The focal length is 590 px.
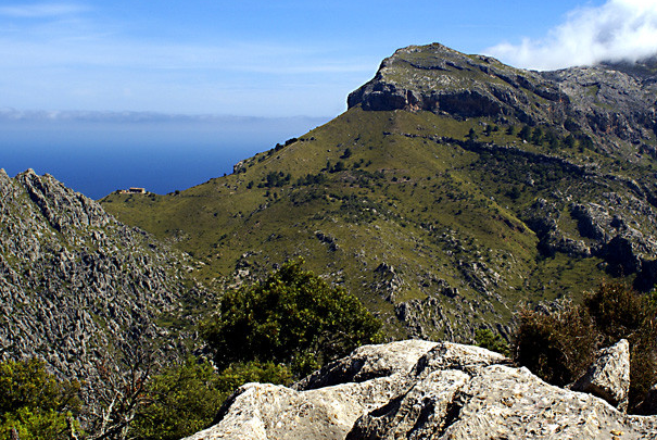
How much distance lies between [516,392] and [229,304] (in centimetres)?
3453

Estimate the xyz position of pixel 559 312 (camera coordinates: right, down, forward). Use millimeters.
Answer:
(9202, 3669, 23455)

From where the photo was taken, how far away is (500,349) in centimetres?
4030

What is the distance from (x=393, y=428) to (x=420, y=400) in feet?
3.21

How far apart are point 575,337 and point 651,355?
234cm

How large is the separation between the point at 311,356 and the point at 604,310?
23401mm

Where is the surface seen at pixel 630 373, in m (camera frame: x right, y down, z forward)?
(8.70, 4.41, 17.05)

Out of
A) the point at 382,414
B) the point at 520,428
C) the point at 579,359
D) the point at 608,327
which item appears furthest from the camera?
the point at 608,327

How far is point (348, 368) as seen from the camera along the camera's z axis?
2351cm

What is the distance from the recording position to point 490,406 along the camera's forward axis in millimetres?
12976

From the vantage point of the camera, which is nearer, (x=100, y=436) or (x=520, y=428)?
(x=520, y=428)

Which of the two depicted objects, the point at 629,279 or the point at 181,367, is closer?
the point at 629,279

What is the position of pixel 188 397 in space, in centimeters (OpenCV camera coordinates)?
(-690, 871, 2908)

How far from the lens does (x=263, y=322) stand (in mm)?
43779

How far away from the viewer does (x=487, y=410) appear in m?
12.9

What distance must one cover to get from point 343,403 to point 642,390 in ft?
29.4

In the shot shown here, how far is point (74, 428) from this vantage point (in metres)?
27.7

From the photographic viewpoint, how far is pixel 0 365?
37.9 m

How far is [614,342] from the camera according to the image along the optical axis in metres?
22.7

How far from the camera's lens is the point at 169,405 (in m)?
29.4

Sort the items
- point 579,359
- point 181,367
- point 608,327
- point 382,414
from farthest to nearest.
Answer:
point 181,367, point 608,327, point 579,359, point 382,414

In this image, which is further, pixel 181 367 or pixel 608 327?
pixel 181 367

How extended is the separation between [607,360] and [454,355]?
18.4ft
